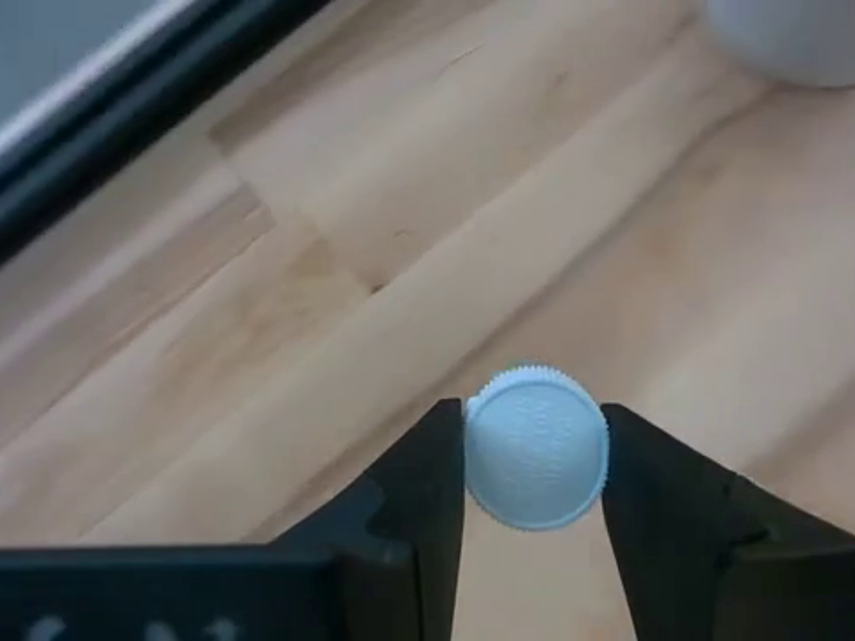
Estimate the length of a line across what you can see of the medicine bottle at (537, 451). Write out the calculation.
Physical size ~ 2.7 cm
Endpoints: (537, 365), (537, 531)
Size in the image = 531 - 365 = 166 px
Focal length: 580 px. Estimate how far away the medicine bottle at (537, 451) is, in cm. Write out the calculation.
Depth = focal length * physical size / size in the image = 580 * 2.7 / 166 = 9.4 cm
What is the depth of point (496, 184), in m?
0.211
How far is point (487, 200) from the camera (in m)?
0.210
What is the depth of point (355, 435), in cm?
20.5
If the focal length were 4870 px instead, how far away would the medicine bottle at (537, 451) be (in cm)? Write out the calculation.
Depth = focal length * physical size / size in the image = 4870 * 2.7 / 166 = 79.2 cm
